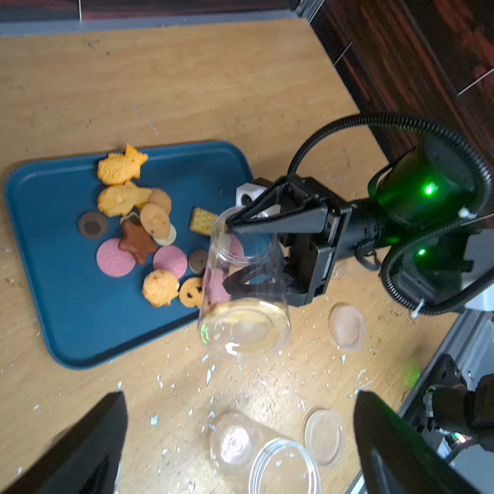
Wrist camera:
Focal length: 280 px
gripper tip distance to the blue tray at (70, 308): 26.6 cm
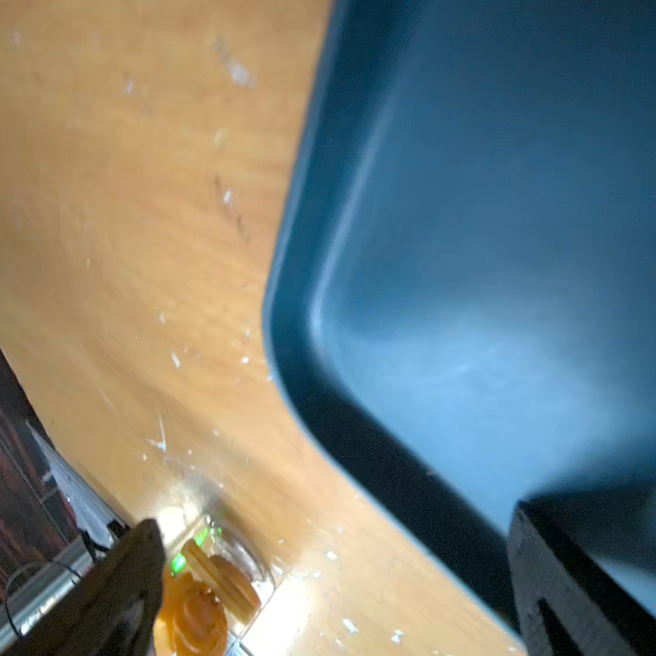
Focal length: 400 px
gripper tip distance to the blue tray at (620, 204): 8.5 cm
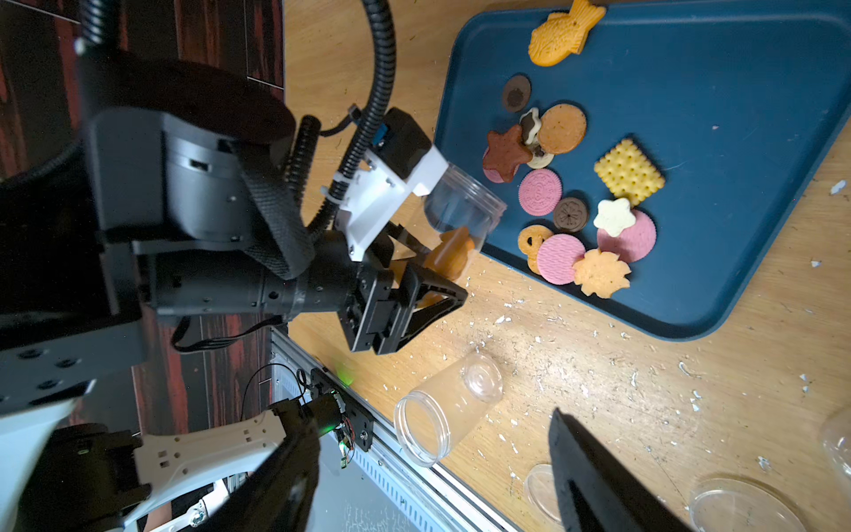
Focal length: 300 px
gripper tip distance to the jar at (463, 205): 16.2 cm
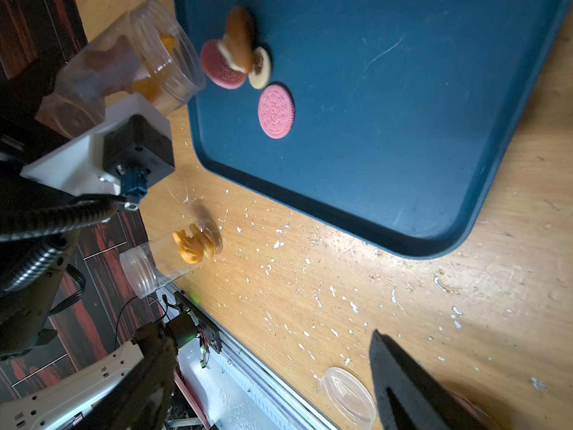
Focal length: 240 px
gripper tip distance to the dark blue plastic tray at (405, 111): 15.0 cm
